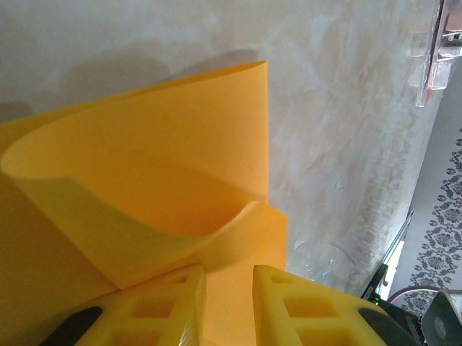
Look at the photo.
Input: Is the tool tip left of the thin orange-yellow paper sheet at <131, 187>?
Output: nope
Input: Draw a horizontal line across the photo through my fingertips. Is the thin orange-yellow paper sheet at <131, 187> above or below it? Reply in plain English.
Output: In the photo, the thin orange-yellow paper sheet at <131, 187> is above the fingertips.
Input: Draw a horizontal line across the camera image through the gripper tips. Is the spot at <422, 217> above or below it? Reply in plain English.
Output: The spot at <422, 217> appears above the gripper tips in the camera image.
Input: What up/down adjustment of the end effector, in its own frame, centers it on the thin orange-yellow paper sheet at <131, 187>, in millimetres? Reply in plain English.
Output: Offset is 41 millimeters up.
